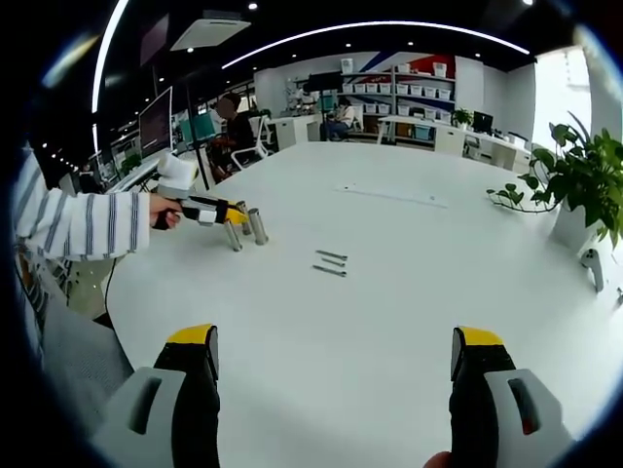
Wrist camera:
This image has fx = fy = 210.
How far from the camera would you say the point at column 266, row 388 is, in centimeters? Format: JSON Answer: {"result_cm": 16.3}
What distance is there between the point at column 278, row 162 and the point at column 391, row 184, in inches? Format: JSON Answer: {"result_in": 19.0}
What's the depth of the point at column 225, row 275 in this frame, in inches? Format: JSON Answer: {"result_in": 11.8}
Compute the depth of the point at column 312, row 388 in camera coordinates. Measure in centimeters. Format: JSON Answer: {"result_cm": 16.3}
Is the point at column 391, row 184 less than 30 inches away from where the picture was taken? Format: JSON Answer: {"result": true}
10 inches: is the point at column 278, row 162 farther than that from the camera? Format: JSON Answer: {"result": true}
